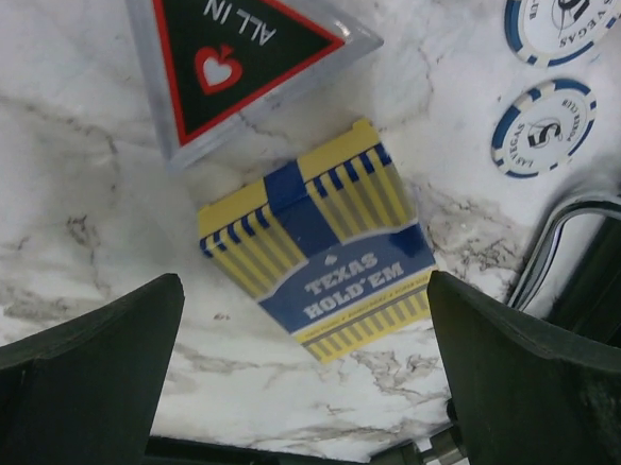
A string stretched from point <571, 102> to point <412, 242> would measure 7.7cm.
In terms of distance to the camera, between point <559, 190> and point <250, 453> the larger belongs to point <250, 453>.
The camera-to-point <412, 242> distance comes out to 14.8cm.
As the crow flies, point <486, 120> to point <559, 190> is 6.1cm.
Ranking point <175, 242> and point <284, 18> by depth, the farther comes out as point <175, 242>.
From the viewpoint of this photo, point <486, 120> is 14.5cm away.
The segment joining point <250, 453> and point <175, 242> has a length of 20.7cm.
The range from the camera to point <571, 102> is 14.6cm.
